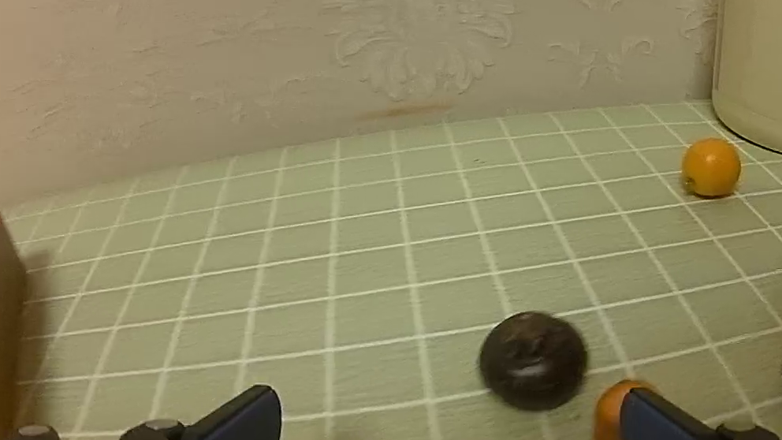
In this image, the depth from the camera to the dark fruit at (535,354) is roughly 19.5 centimetres.
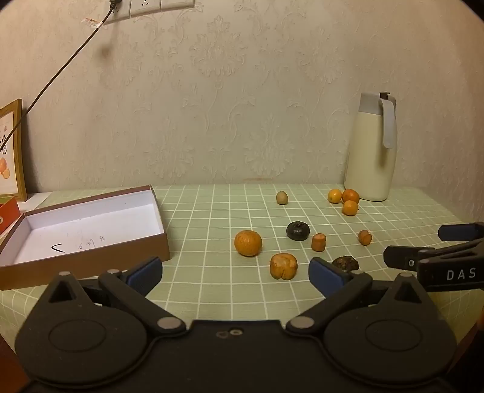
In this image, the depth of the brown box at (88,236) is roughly 34.9 centimetres.
